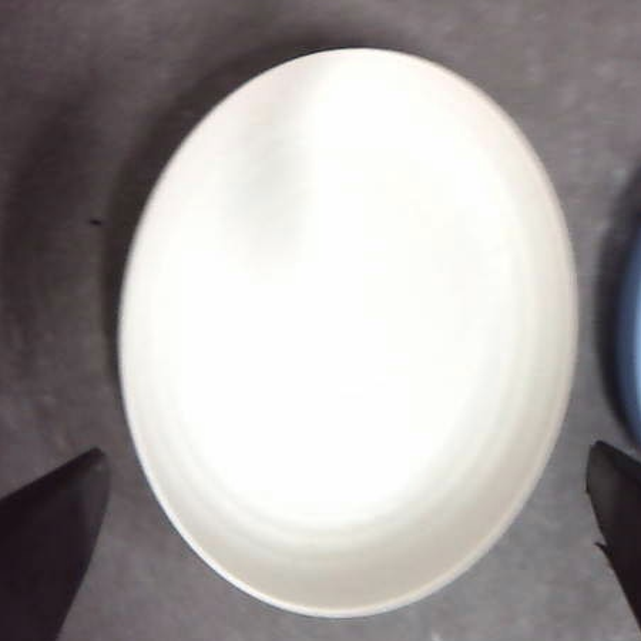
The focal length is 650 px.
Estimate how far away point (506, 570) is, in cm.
31.8
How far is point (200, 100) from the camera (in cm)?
22.1
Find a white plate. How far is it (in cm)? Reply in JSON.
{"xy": [348, 324], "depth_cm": 25.7}
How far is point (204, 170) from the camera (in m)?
0.206
